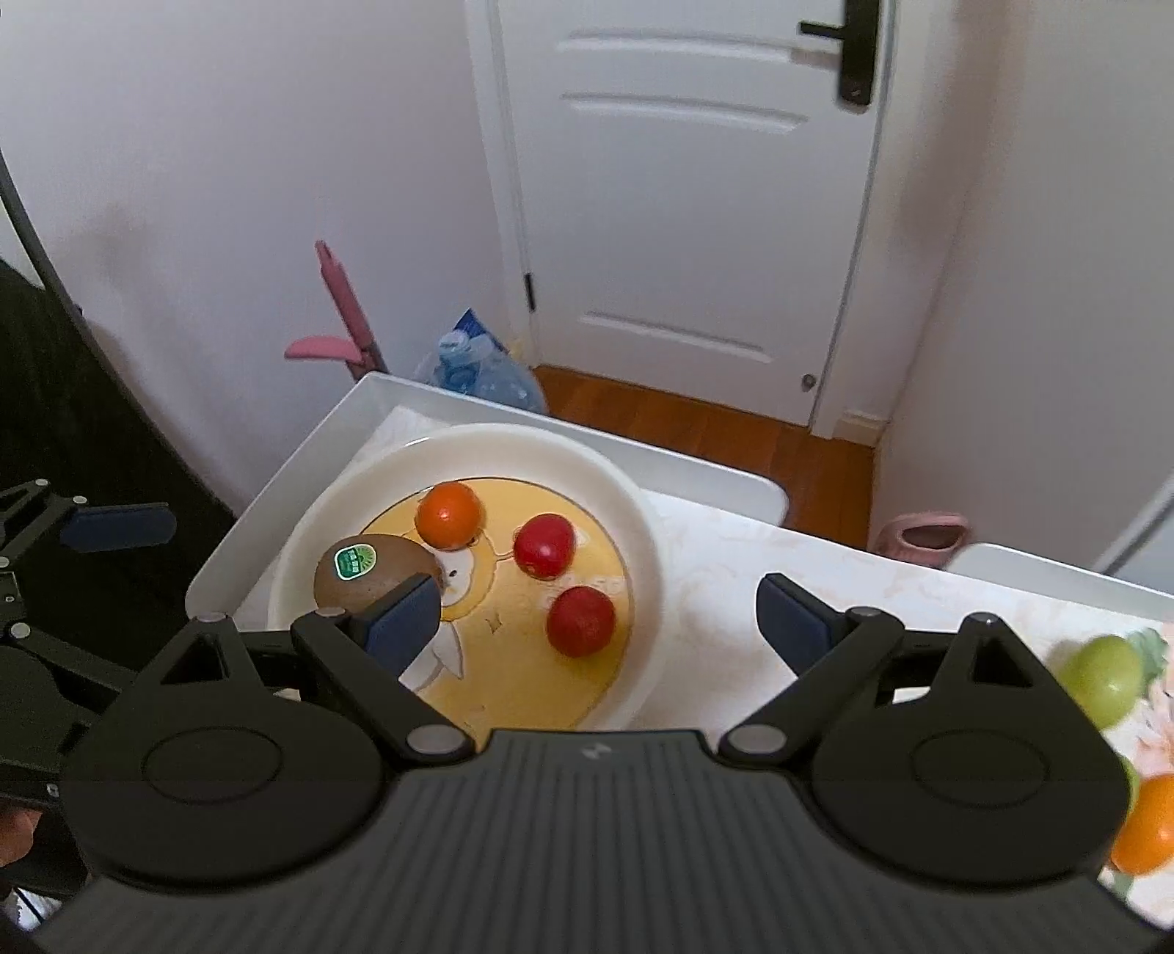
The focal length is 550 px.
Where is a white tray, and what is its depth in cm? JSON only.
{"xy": [294, 478], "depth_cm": 29.4}
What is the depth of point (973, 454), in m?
0.636
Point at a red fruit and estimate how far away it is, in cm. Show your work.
Pixel: (544, 545)
Edge pixels: (544, 514), (544, 580)
Apparent size = 580 - 514 = 66 px
Actual size ~ 3.3 cm
Distance from the camera = focal length * actual size / apparent size = 550 * 3.3 / 66 = 27.5 cm
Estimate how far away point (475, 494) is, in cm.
30.9
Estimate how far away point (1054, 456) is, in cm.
39.9
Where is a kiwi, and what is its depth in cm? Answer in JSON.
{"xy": [367, 569], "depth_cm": 23.7}
